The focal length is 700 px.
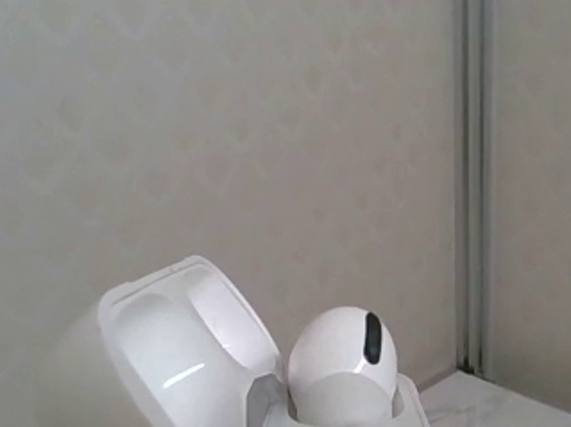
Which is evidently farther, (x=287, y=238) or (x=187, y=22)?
(x=287, y=238)

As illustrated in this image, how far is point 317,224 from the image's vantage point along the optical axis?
0.772 meters

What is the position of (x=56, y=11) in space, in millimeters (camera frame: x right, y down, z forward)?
(-170, -149, 560)

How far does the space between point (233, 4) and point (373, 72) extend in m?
0.195

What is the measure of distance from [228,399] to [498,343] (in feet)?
3.147

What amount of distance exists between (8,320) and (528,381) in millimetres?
684

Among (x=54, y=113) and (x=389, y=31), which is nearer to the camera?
(x=54, y=113)

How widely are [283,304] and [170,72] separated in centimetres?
27.3

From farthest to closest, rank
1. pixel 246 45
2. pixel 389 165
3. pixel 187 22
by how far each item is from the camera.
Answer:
pixel 389 165
pixel 246 45
pixel 187 22

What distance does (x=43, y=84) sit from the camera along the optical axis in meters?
0.561

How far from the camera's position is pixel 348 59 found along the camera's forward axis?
0.759 metres

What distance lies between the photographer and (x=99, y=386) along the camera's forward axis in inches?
2.59

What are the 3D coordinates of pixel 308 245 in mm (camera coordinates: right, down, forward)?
(26, 36, 770)

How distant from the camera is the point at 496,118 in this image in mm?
892

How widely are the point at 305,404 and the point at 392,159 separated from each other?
0.768 metres

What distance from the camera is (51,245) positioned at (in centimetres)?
58.5

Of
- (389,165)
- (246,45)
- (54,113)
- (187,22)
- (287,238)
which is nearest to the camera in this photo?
(54,113)

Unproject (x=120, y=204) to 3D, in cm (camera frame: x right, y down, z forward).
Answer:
(-13.9, -0.6, 61.7)

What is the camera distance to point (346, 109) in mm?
772

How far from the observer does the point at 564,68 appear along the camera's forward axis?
803 mm

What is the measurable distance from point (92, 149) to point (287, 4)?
239 millimetres

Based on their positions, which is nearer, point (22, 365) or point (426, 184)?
point (22, 365)

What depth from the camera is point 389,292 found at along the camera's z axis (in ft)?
2.862
